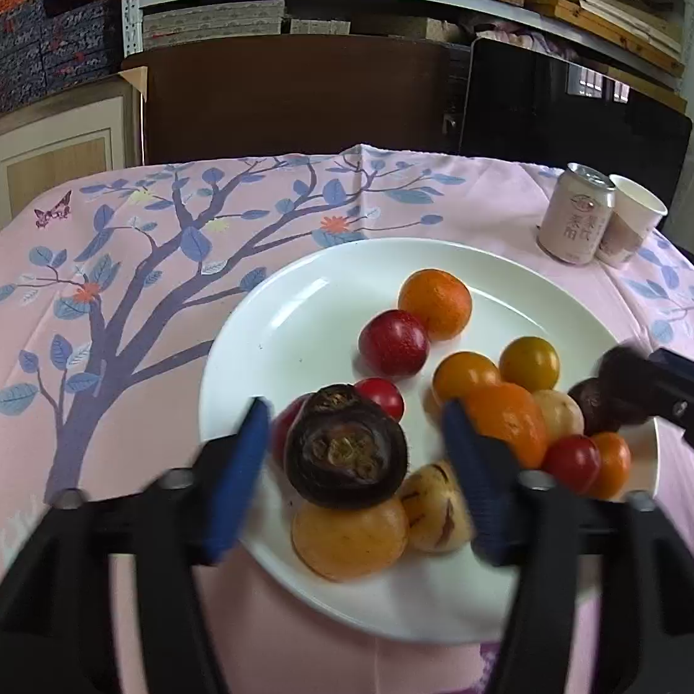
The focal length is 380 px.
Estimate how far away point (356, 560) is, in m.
0.116
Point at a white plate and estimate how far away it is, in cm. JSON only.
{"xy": [290, 338], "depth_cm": 22.5}
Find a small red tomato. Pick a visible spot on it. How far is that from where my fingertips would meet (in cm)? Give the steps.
Where the fingertips would meet: at (354, 411), depth ≈ 13.1 cm
Small red tomato: at (373, 383), depth ≈ 18.6 cm
Forward = object depth - fingertip depth = 18.6 - 13.1 = 5.5 cm
Right of the fingertips ≈ 0.9 cm
Down from the fingertips ≈ 0.1 cm
Straight-line distance = √(forward² + right² + down²) = √(5.5² + 0.9² + 0.1²) = 5.6 cm
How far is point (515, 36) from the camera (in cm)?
85.9
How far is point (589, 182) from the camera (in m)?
0.291
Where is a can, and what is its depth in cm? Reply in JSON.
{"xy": [583, 198], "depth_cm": 29.6}
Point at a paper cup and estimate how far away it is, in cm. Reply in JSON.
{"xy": [638, 209], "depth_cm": 29.0}
